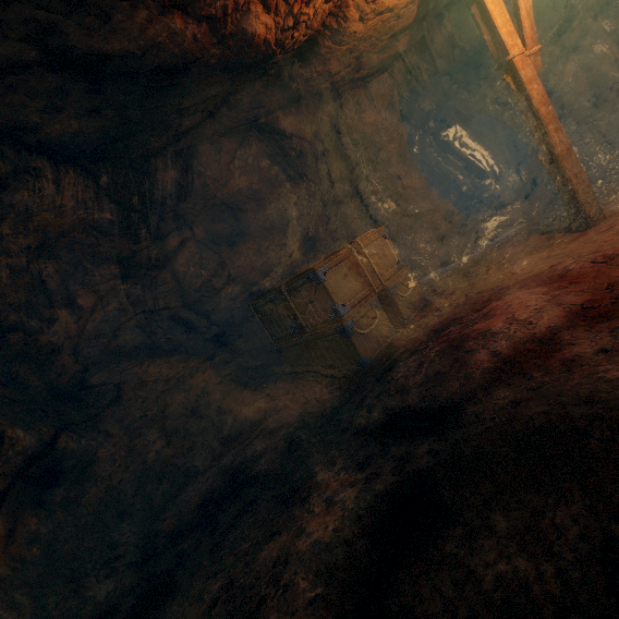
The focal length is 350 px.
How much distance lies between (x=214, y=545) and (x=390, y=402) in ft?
7.06

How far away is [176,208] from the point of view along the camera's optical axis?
7783 mm

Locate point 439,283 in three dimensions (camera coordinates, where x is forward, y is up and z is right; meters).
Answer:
(7.40, 0.55, 2.81)

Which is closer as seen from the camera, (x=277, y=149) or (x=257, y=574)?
(x=257, y=574)

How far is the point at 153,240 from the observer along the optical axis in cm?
714

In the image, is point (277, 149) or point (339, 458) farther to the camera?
point (277, 149)

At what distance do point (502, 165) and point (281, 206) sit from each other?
562 inches

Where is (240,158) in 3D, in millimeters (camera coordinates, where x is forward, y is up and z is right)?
(8291, 3582, -1633)

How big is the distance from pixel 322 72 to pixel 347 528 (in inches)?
287

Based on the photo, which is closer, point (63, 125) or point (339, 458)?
point (339, 458)

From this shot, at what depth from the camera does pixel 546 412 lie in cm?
246

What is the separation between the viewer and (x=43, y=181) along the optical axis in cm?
508

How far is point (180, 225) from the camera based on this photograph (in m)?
8.06

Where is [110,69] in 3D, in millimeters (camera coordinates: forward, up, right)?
(4156, 2833, -2340)

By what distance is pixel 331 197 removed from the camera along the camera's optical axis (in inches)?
390

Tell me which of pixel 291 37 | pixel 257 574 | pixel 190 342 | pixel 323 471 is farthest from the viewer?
pixel 190 342

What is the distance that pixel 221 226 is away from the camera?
9125mm

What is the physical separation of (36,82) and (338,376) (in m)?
5.41

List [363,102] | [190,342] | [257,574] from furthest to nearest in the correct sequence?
[363,102], [190,342], [257,574]

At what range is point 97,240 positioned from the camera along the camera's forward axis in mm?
6422

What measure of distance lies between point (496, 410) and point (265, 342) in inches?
247

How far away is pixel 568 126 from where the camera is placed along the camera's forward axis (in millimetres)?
10553

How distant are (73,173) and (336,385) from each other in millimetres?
5248
